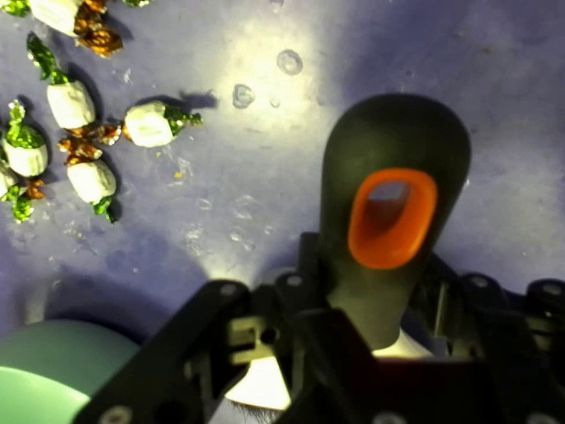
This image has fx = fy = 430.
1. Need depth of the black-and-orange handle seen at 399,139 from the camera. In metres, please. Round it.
0.10 m
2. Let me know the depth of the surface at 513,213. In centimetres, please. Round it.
21 cm
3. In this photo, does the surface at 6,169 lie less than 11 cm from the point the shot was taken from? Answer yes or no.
no
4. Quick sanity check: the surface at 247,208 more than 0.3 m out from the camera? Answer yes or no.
no
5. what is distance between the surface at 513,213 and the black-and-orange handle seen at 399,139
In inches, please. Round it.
5 in
